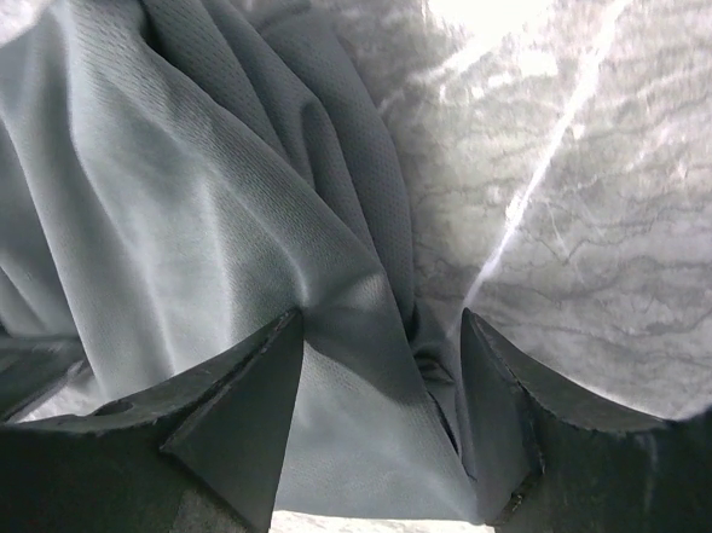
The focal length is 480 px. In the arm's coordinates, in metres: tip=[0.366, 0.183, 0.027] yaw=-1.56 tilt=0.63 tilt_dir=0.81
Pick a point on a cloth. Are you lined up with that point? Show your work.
Cloth: at (202, 181)
Going straight down, the gripper lands at: (380, 322)
Gap right in the image: about -0.047 m
Gap up in the image: about 0.045 m
Image right, in the arm's axes = (cos(yaw), sin(yaw)) = (cos(-1.56), sin(-1.56)) = (0.011, -1.000)
Image up, in the arm's axes = (-sin(yaw), cos(yaw)) = (1.000, 0.011)
Move = gap right * image right + gap up * image up = -0.047 * (0.011, -1.000) + 0.045 * (1.000, 0.011) = (0.044, 0.047) m
Target = tip + move = (0.366, 0.183) + (0.044, 0.047) = (0.410, 0.230) m
Distance to move = sqrt(0.044^2 + 0.047^2) = 0.064 m
Lined up (within 0.02 m)? 0.064 >= 0.02, so no
